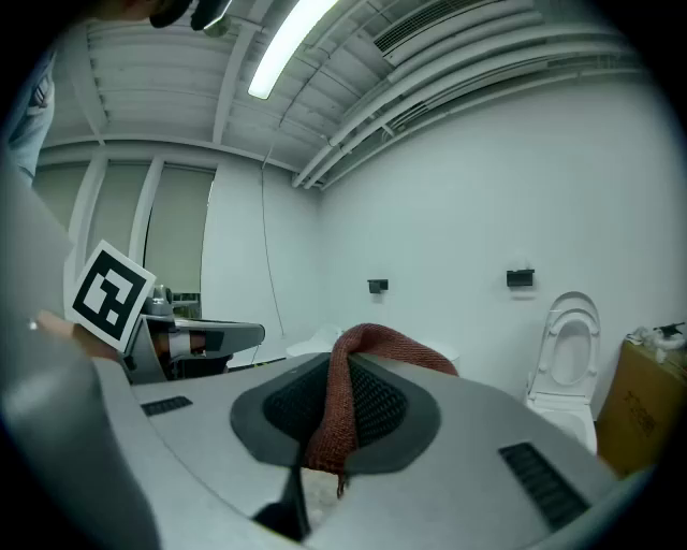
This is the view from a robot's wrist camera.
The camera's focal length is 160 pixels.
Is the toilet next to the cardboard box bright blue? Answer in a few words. No, it is white.
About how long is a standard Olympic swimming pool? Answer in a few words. 50 metres
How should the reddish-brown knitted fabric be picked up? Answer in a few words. Pinch a fold and lift gently.
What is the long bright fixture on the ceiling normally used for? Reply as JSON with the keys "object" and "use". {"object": "ceiling light", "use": "lighting the room"}
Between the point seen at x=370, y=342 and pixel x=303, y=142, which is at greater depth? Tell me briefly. Looks like pixel x=303, y=142.
